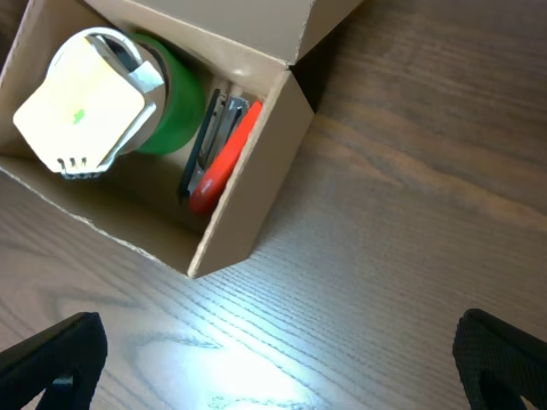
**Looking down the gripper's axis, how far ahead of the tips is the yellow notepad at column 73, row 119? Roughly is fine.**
15 cm.

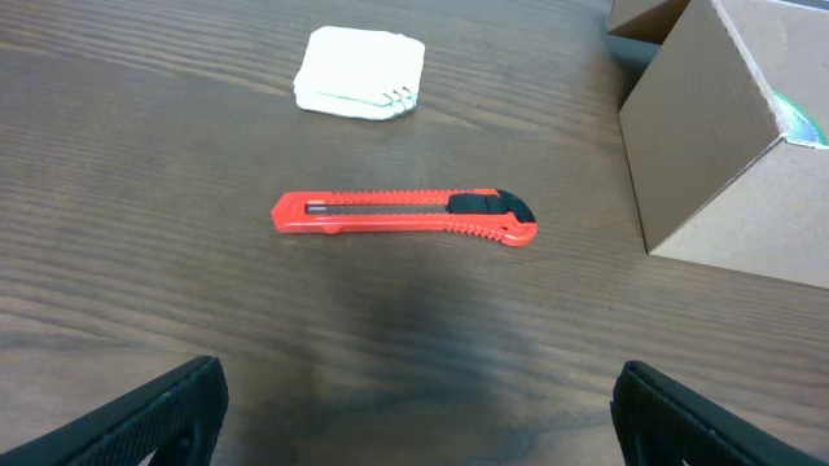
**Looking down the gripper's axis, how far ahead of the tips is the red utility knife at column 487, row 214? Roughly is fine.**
15 cm.

